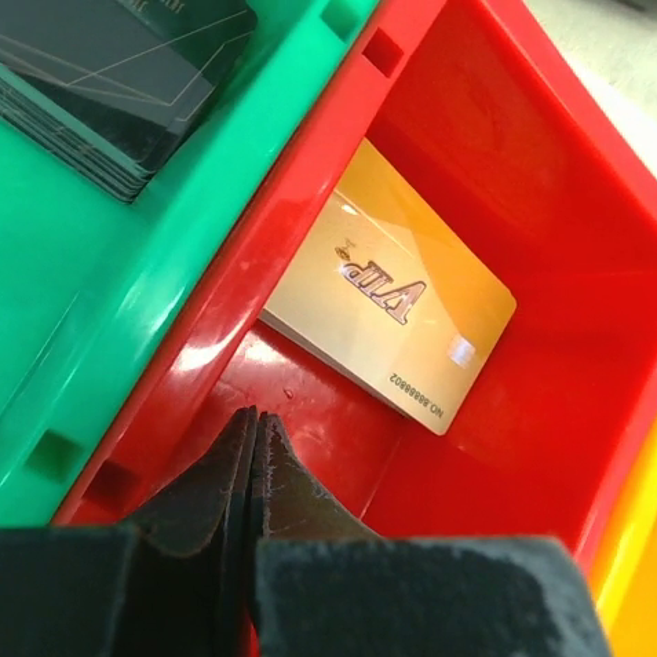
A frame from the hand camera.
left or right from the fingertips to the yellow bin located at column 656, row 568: right
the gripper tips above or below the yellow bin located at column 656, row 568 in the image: above
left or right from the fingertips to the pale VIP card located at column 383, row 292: right
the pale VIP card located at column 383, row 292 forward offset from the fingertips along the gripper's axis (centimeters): 4
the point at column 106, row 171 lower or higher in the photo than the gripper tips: higher
